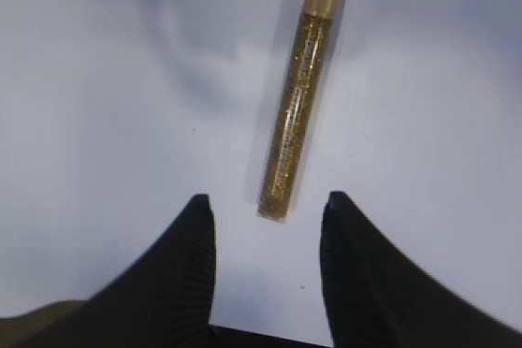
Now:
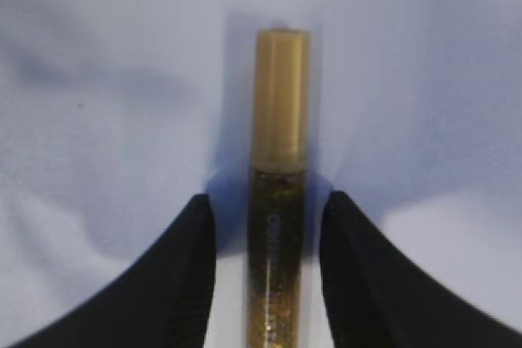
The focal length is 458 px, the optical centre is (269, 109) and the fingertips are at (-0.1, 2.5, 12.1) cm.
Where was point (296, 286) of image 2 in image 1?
[314, 89]
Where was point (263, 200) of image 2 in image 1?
[305, 31]
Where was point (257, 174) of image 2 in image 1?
[305, 16]
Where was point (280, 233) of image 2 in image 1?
[311, 52]
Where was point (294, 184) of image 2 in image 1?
[324, 26]
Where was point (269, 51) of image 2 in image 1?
out of view
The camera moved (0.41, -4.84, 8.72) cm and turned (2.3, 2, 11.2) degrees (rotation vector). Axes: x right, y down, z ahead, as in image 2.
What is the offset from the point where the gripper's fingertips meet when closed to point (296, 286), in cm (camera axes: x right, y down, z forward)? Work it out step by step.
Match in image 1: (314, 89)
Lens distortion: small
Without the rotation = (314, 89) rotated by (-2.3, -2, -11.2) degrees = (295, 101)
Shift in y = 101 - 286 = -185 px
Pixels from centre = 101 - 109 = -8 px
Depth = (focal length * move down - pixels from centre * move ahead) / shift = (458 * (-4.84) - (-8) * 8.72) / (-185) = (-2216.72 - (-69.76)) / (-185) = -2146.96 / (-185) = 11.6 cm
Right of the camera = (x - centre x) * depth / focal length = (296 - 269) * 11.6 / 458 = 0.7 cm
Down from the camera = (y - centre y) * depth / focal length = (286 - 109) * 11.6 / 458 = 4.5 cm
Offset = (right, down, depth) - fingertips = (0.7, 4.5, 11.6) - (-0.1, 2.5, 12.1) = (0.8, 2.0, -0.5) cm
Would closing now pinch that exact spot? maybe
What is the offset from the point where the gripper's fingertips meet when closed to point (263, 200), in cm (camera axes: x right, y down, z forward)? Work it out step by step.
Match in image 1: (305, 31)
Lens distortion: small
Without the rotation = (305, 31) rotated by (-2.3, -2, -11.2) degrees = (275, 46)
Shift in y = 46 - 200 = -154 px
Pixels from centre = 46 - 109 = -63 px
Depth = (focal length * move down - pixels from centre * move ahead) / shift = (458 * (-4.84) - (-63) * 8.72) / (-154) = (-2216.72 - (-549.36)) / (-154) = -1667.36 / (-154) = 10.8 cm
Right of the camera = (x - centre x) * depth / focal length = (263 - 269) * 10.8 / 458 = -0.1 cm
Down from the camera = (y - centre y) * depth / focal length = (200 - 109) * 10.8 / 458 = 2.1 cm
Offset = (right, down, depth) - fingertips = (-0.1, 2.1, 10.8) - (-0.1, 2.5, 12.1) = (0.0, -0.4, -1.3) cm
Would closing now pinch that exact spot? yes
